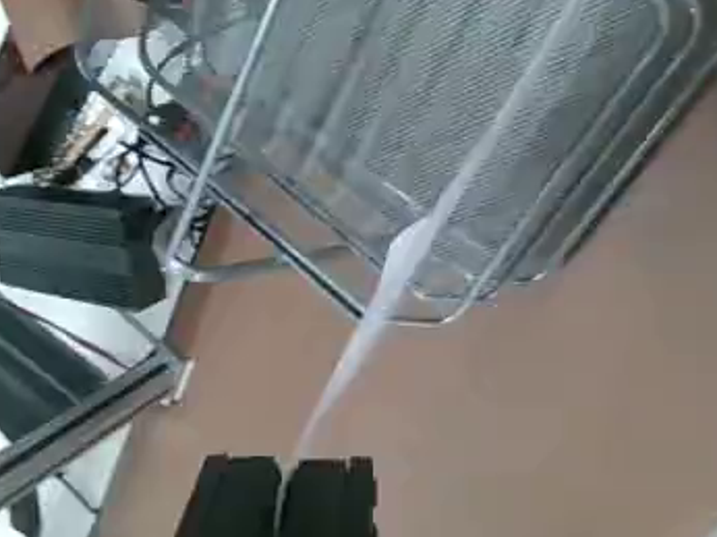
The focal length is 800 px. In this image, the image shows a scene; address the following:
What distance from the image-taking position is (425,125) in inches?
19.97

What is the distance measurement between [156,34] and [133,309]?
1.085ft

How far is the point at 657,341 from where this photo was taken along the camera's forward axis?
634mm

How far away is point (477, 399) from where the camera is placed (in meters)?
0.74

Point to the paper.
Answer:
[471,168]

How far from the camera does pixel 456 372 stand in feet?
2.44

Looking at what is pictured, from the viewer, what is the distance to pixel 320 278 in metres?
0.54

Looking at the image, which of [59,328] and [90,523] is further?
[90,523]

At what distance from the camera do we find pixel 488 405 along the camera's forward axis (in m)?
0.74

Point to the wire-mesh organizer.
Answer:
(396, 15)

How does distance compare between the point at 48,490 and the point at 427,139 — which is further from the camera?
the point at 48,490

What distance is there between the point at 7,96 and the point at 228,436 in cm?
45.7

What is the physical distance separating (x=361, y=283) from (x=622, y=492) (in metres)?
0.33

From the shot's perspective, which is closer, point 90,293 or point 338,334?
point 338,334

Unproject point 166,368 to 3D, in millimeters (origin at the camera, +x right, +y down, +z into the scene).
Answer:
(-230, 119, 957)

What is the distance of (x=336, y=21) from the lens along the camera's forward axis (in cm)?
51.0

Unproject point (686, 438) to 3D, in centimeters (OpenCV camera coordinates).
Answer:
(26.3, 13.6, 65.1)

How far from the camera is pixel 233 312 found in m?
0.87

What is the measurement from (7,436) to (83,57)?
782 mm
